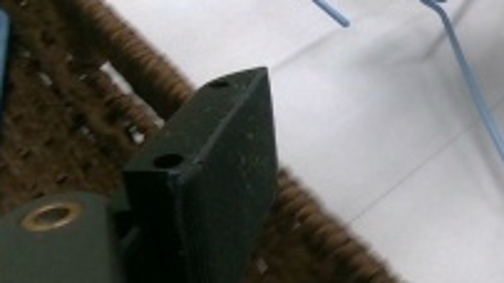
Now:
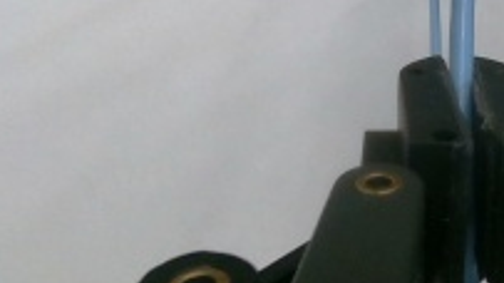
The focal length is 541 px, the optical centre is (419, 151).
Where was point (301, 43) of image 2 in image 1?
out of view
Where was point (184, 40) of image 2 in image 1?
out of view
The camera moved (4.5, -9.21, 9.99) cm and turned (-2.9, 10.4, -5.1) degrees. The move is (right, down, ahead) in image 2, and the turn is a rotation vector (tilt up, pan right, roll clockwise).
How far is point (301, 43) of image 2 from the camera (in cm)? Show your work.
In image 1: out of view, so can't triangulate
Estimated depth ~ 31.1 cm
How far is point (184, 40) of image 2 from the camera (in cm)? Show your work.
In image 1: out of view, so can't triangulate
Estimated depth ~ 28.4 cm
